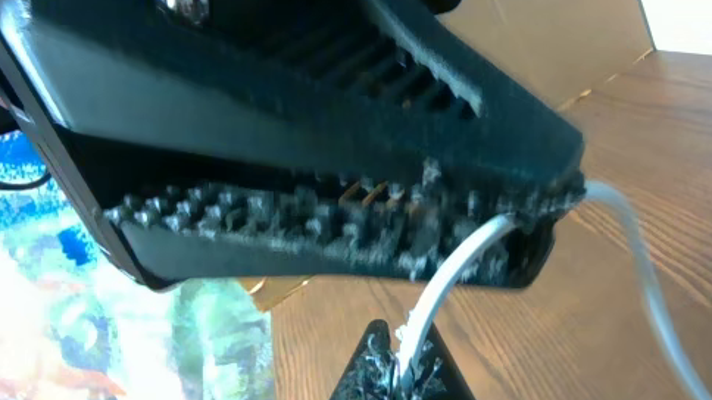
depth of the spot at pixel (241, 196)
Reply in plain English. Answer: From the viewpoint of this photo, the spot at pixel (241, 196) is 9.1 centimeters away.
What's the depth of the spot at pixel (159, 228) in this frame? Reply in plain English. Answer: From where the picture was taken, the spot at pixel (159, 228) is about 9.1 centimeters away.
How far away does the spot at pixel (384, 386) sit from the point where this was shot? Reply in plain English. Answer: The camera is separated from the spot at pixel (384, 386) by 7.0 centimeters.
I'd like the distance from the camera to the spot at pixel (80, 259). Reply in plain English. Answer: The spot at pixel (80, 259) sits 76.1 centimeters from the camera.
How far apart are the spot at pixel (159, 228) and the spot at pixel (261, 381) in real space, point to point? Reply in plain English. Answer: The vector from the spot at pixel (159, 228) to the spot at pixel (261, 381) has a length of 88.7 centimeters.
Would you say the spot at pixel (261, 381) lies more than 71 centimeters from where the camera is? Yes or no? Answer: yes
